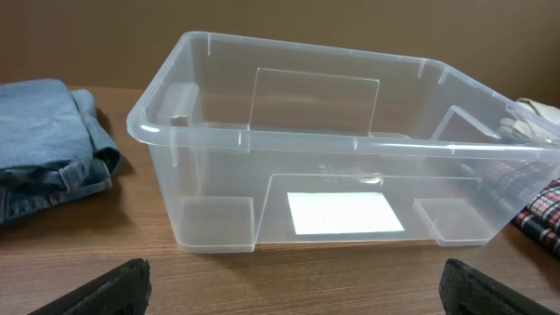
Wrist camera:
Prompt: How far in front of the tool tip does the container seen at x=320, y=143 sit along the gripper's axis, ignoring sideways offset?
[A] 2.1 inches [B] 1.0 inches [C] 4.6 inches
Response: [C]

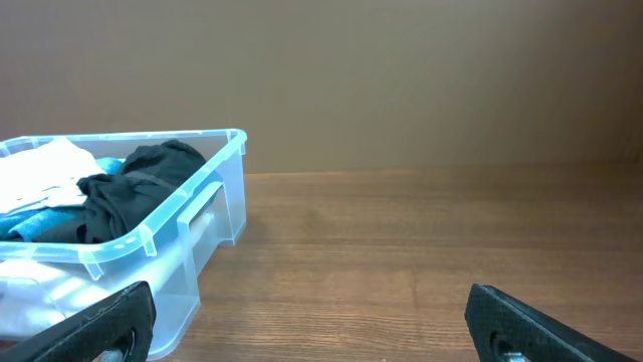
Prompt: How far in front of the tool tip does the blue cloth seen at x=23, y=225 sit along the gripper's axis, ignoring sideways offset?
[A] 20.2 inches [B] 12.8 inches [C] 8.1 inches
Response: [C]

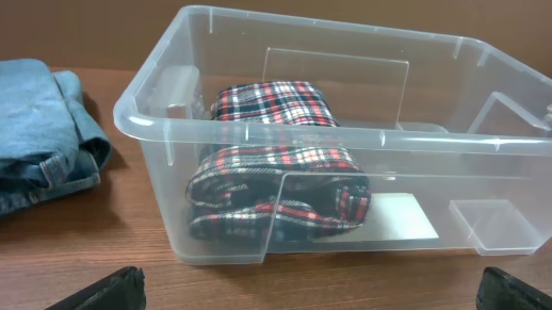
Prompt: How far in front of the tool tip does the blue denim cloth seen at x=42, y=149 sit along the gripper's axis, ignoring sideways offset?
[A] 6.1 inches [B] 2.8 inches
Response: [A]

